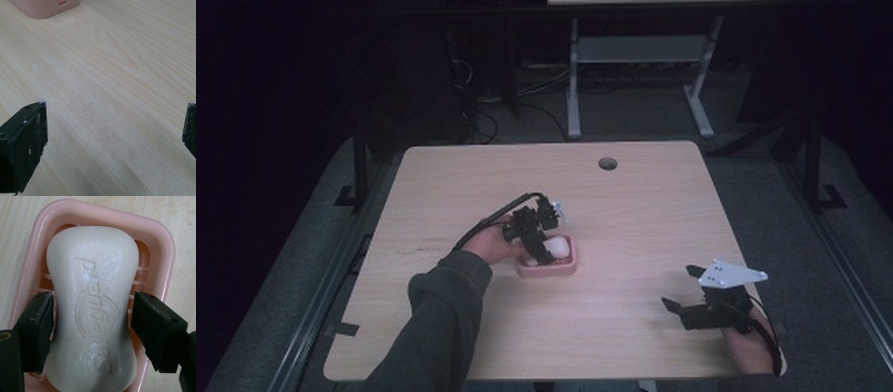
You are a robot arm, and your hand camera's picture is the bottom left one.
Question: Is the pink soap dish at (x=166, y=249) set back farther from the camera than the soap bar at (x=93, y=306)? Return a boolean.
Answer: True

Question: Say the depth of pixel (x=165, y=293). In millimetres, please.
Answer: About 108 mm.

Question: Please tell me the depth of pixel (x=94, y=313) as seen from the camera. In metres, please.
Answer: About 0.077 m.

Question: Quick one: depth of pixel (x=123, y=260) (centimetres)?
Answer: About 7.9 cm.

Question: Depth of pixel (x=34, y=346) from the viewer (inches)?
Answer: About 2.6 in.

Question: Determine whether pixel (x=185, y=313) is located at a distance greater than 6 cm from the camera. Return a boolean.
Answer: True

